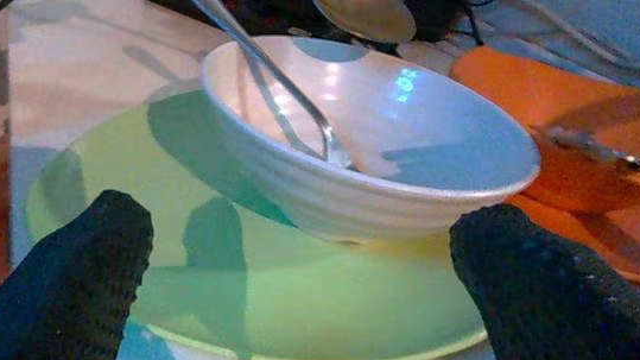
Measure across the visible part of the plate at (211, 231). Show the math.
Actual size ≈ 18.9 cm
Endpoints: (68, 148), (428, 358)
Size in the image = √((428 - 68)² + (358 - 148)²) = 417 px
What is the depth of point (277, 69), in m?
0.254
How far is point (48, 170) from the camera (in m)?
0.215
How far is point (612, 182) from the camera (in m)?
0.262
